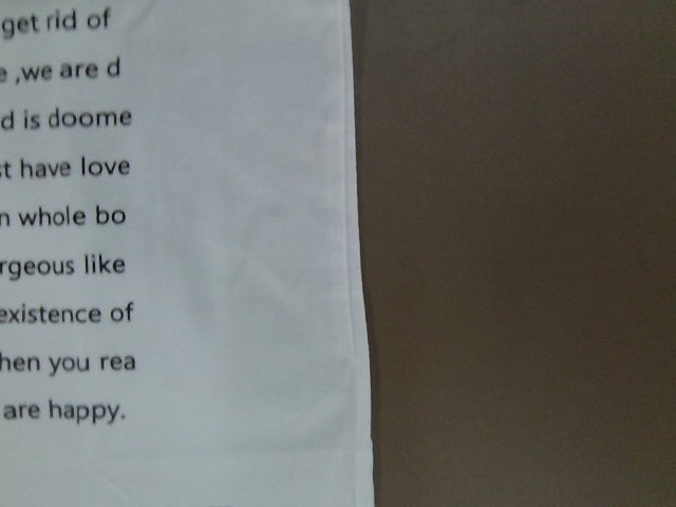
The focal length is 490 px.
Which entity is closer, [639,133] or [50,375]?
[639,133]

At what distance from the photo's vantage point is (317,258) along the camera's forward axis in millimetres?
214

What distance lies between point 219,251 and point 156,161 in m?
0.051

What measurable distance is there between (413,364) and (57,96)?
0.673 ft

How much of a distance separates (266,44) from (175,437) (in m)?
0.182

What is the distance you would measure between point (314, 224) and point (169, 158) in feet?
0.243

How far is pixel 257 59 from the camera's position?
0.714ft

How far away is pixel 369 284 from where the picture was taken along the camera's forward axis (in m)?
0.215

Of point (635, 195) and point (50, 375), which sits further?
point (50, 375)

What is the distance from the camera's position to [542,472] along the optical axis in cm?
21.1

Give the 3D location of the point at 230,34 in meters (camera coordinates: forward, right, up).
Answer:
(0.219, -0.049, 0.098)

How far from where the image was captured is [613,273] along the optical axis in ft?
0.673

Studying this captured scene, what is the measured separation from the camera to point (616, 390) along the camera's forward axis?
0.206 metres

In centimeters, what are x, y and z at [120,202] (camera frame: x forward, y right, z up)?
(22.6, -10.1, 2.3)

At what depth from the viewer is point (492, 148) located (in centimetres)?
21.2

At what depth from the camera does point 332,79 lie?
0.695ft

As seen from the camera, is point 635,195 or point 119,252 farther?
point 119,252

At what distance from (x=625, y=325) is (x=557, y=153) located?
7.8 centimetres

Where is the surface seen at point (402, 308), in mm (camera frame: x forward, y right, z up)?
(215, 28, -25)

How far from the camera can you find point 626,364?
0.205 m

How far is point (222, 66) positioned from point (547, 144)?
14.8cm
